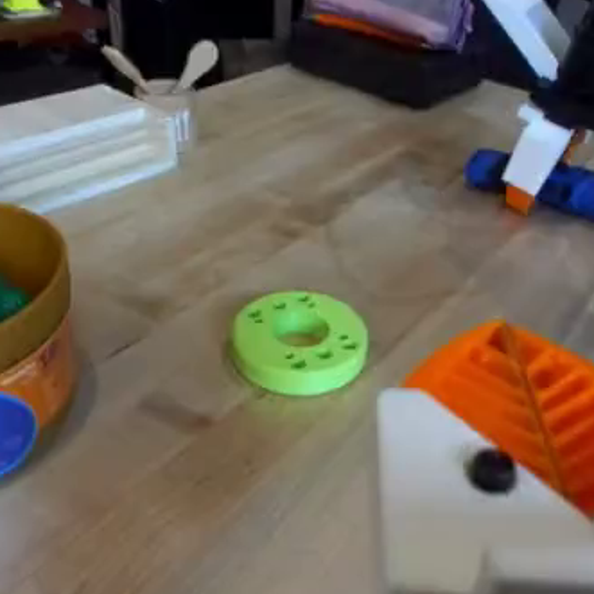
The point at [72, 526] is 0 inches above the table.
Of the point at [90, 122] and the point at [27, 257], the point at [27, 257] is higher.
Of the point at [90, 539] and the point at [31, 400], the point at [90, 539] is lower.
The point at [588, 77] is 5 inches above the table.
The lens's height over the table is 11 inches.
